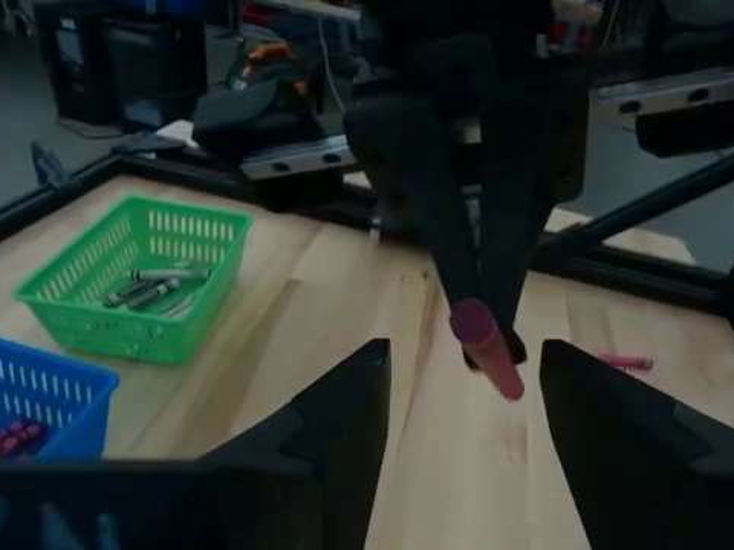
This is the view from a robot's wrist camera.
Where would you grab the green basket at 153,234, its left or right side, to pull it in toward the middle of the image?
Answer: Right
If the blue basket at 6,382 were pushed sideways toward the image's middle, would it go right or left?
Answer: Right
